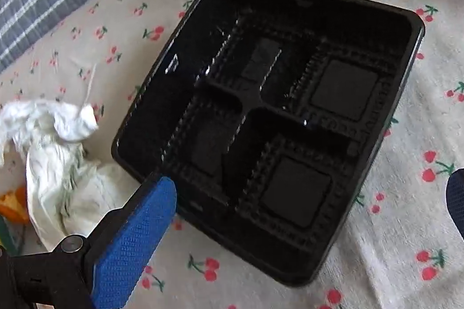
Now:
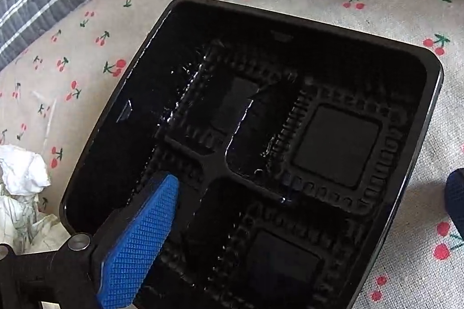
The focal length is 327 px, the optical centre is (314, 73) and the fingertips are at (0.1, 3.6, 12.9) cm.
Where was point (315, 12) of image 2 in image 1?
out of view
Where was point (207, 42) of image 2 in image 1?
[239, 10]
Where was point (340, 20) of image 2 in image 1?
out of view
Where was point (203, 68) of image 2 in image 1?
[235, 31]
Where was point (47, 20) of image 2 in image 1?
out of view
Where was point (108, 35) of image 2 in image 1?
[146, 6]
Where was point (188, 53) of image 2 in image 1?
[222, 19]
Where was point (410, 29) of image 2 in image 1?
[405, 0]
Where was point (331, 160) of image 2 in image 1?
[340, 99]
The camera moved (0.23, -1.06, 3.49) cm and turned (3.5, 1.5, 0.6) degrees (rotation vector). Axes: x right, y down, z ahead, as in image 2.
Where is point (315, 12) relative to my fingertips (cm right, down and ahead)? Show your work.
In image 1: out of view, so can't triangulate
Estimated depth: about 15.6 cm
Right of the camera = (x - centre x) * depth / focal length = (315 - 314) * 15.6 / 327 = 0.0 cm
Down from the camera = (y - centre y) * depth / focal length = (12 - 73) * 15.6 / 327 = -2.9 cm
Offset = (right, down, depth) - fingertips = (0.0, -2.9, 15.6) - (0.1, 3.6, 12.9) = (-0.1, -6.5, 2.7) cm
Between the fingers? no
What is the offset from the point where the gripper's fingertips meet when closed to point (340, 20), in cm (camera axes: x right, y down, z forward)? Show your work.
In image 1: out of view, so can't triangulate
Estimated depth: about 15.2 cm
Right of the camera = (x - centre x) * depth / focal length = (340 - 314) * 15.2 / 327 = 1.2 cm
Down from the camera = (y - centre y) * depth / focal length = (20 - 73) * 15.2 / 327 = -2.5 cm
Offset = (right, down, depth) - fingertips = (1.2, -2.5, 15.2) - (0.1, 3.6, 12.9) = (1.1, -6.1, 2.3) cm
Between the fingers? no
